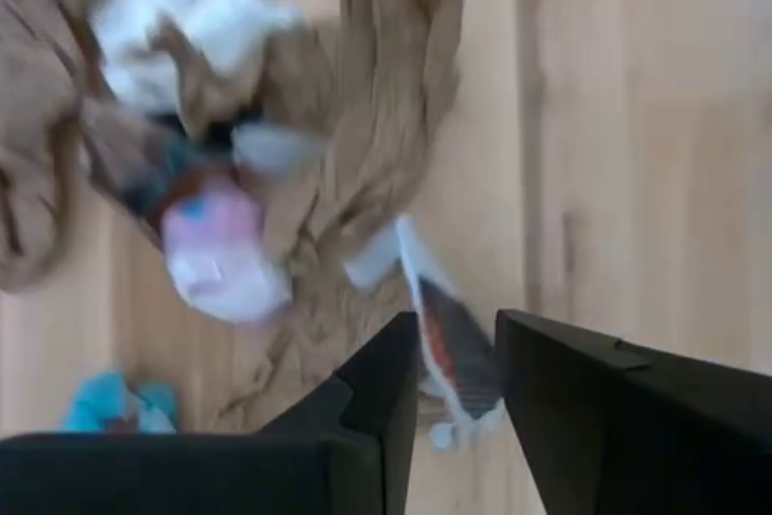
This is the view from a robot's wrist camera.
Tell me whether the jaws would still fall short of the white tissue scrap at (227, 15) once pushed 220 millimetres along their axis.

no

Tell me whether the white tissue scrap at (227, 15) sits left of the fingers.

yes

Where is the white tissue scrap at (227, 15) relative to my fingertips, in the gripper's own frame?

79 millimetres to the left, then 72 millimetres up, then 107 millimetres forward

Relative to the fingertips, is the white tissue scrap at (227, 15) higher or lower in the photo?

higher

